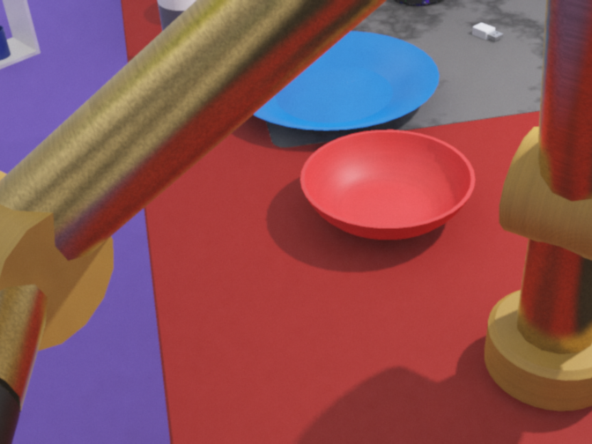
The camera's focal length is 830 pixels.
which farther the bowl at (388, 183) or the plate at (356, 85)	plate
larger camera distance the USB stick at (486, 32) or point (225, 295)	USB stick at (486, 32)
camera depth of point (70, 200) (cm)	31.3
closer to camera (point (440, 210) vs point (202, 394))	point (202, 394)
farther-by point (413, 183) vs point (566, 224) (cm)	26.0
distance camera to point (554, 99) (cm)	39.3
